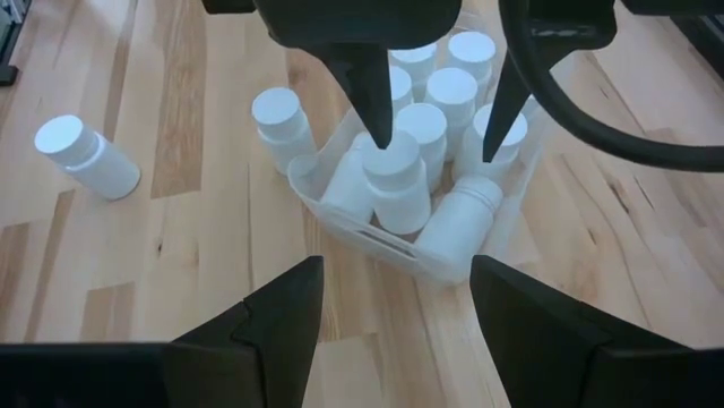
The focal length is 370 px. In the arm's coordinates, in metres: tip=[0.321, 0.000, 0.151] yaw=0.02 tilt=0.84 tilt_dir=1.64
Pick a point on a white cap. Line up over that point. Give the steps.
White cap: at (66, 141)
Spot straight below the gripper: (393, 343)
Gap right in the image: about -0.238 m
Gap up in the image: about 0.133 m
Image right, in the arm's axes = (cos(yaw), sin(yaw)) = (cos(0.02), sin(0.02)) = (1.000, 0.020)
Image up, in the arm's axes = (-sin(yaw), cos(yaw)) = (-0.020, 1.000)
Move = gap right * image right + gap up * image up = -0.238 * (1.000, 0.020) + 0.133 * (-0.020, 1.000) = (-0.241, 0.128) m
Target = tip + move = (0.321, 0.000) + (-0.241, 0.128) = (0.080, 0.128) m
Length of the move = sqrt((-0.241)^2 + 0.128^2) = 0.273 m
Already lined up (within 0.02 m)? 0.273 >= 0.02, so no
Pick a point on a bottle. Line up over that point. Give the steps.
Bottle: at (84, 154)
Spot straight below the gripper: (393, 343)
Gap right in the image: about -0.233 m
Gap up in the image: about 0.130 m
Image right, in the arm's axes = (cos(yaw), sin(yaw)) = (cos(0.02), sin(0.02)) = (1.000, 0.020)
Image up, in the arm's axes = (-sin(yaw), cos(yaw)) = (-0.020, 1.000)
Move = gap right * image right + gap up * image up = -0.233 * (1.000, 0.020) + 0.130 * (-0.020, 1.000) = (-0.236, 0.125) m
Target = tip + move = (0.321, 0.000) + (-0.236, 0.125) = (0.085, 0.125) m
Length of the move = sqrt((-0.236)^2 + 0.125^2) = 0.267 m
Already lined up (within 0.02 m)? 0.267 >= 0.02, so no
